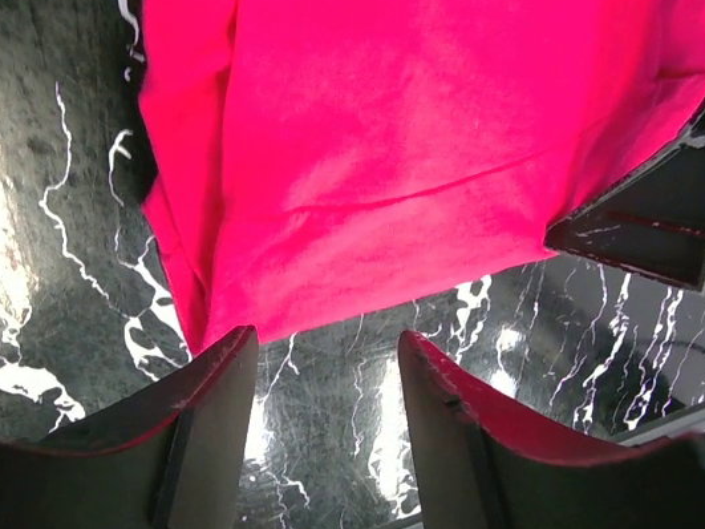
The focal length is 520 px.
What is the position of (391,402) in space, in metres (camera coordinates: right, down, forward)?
(0.022, 0.079, 0.299)

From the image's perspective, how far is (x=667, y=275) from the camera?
0.753 feet

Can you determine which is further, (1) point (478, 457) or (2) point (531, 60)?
(2) point (531, 60)

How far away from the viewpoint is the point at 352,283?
0.230m

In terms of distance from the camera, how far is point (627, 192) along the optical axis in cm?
24.4

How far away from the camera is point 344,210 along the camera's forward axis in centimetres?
21.1

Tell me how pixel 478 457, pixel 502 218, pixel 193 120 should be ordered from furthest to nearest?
pixel 502 218
pixel 193 120
pixel 478 457

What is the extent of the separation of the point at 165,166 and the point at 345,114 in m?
0.069

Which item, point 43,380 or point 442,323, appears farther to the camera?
point 442,323

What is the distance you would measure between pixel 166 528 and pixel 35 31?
0.528 ft

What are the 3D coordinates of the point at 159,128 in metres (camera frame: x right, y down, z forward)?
(-0.067, -0.047, 0.176)

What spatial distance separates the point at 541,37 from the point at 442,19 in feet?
0.172

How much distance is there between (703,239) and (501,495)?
0.688 ft

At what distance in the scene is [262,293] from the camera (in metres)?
0.207

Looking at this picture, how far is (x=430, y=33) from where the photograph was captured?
200 mm

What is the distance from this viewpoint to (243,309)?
0.207m

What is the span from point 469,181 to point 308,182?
7.9cm

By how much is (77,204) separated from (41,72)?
0.149 feet

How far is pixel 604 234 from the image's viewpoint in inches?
10.00

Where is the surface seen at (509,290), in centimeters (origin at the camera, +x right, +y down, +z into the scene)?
(9.0, 1.5, 30.1)

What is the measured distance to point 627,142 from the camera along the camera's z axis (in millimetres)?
270

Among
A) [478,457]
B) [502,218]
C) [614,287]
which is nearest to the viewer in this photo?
[478,457]
